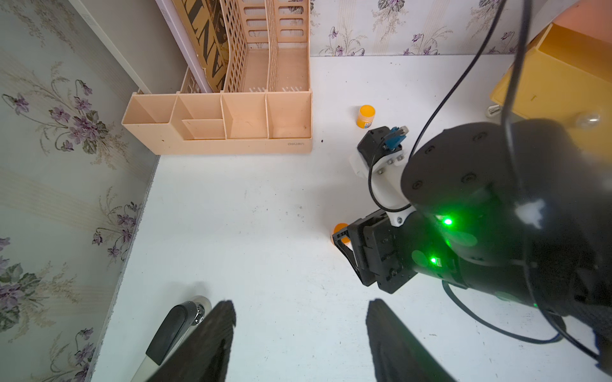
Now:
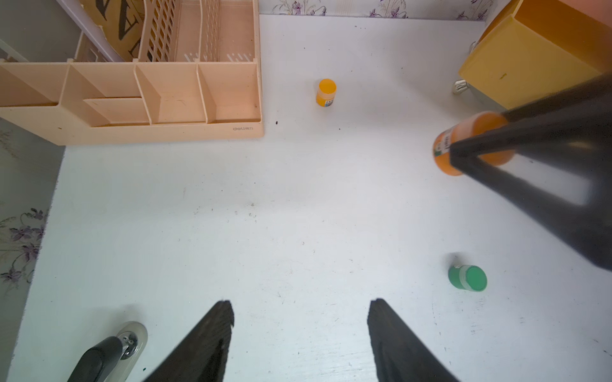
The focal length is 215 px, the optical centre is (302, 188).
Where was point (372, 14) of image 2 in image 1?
[406, 53]
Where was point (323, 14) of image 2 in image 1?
[362, 55]
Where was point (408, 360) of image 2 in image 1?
on the gripper
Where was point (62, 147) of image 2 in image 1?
[158, 156]
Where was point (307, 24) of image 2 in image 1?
[349, 62]
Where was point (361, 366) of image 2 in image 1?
hidden
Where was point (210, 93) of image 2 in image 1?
[271, 116]
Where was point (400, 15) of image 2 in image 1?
[432, 53]
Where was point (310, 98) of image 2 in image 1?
[351, 121]
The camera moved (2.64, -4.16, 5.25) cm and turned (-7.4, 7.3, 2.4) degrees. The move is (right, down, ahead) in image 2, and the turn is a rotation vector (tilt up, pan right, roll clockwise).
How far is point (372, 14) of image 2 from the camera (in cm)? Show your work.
Same point in image 1: (406, 53)
Lens distortion: small, but non-square pixels can throw off triangulation
Depth ≈ 50.8 cm
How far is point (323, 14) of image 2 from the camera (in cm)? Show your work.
Same point in image 1: (362, 55)
Lens distortion: small, but non-square pixels can throw off triangulation
Depth ≈ 49.5 cm
